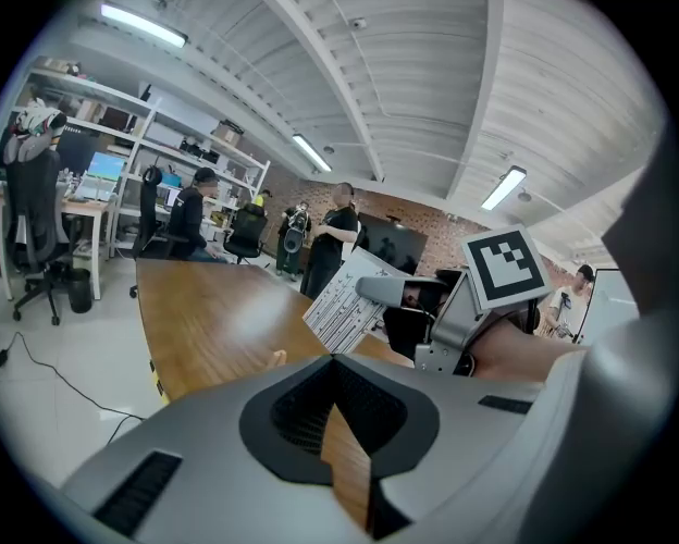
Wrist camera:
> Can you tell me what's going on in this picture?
A fisheye view from a gripper shows a wooden table in a workshop-like office, with a second gripper device holding a printed sheet and several people in the background.
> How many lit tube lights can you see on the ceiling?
Three lights
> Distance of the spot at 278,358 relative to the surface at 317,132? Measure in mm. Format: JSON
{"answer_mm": 3689}
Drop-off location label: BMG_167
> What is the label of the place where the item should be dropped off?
The drop-off location label is BMG_167.
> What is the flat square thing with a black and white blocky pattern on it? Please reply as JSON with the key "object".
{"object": "fiducial marker"}
